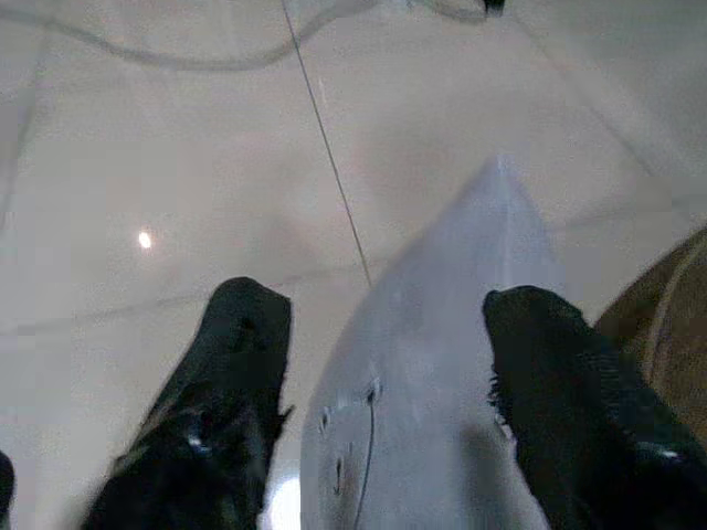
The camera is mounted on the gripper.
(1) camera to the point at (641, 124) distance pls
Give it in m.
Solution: 0.859 metres
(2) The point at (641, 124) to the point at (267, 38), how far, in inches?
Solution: 30.7 inches
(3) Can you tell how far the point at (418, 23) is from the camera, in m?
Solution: 1.020 metres
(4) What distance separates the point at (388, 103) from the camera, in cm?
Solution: 87.5 centimetres
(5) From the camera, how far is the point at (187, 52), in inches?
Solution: 37.6 inches
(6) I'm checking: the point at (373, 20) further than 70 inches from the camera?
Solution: no
